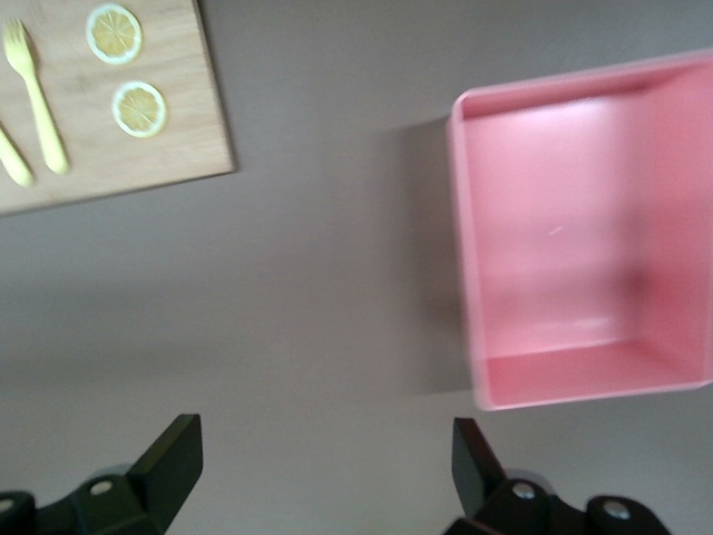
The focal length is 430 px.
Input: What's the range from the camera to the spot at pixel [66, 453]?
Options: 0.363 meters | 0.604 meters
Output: 0.604 meters
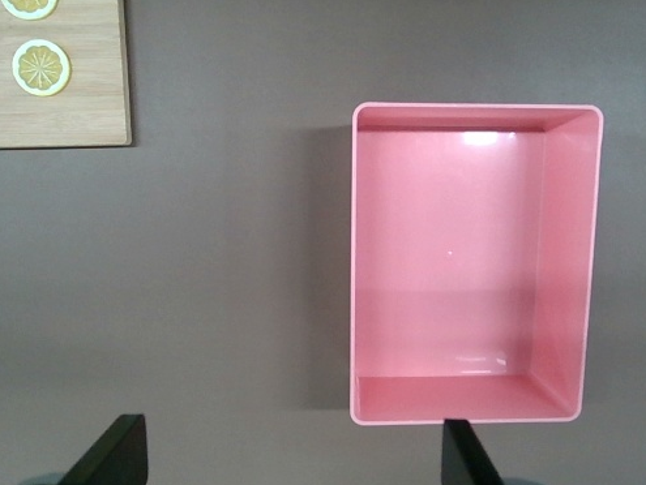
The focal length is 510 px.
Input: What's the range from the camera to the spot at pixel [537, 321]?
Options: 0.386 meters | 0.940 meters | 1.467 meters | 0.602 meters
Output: 0.602 meters
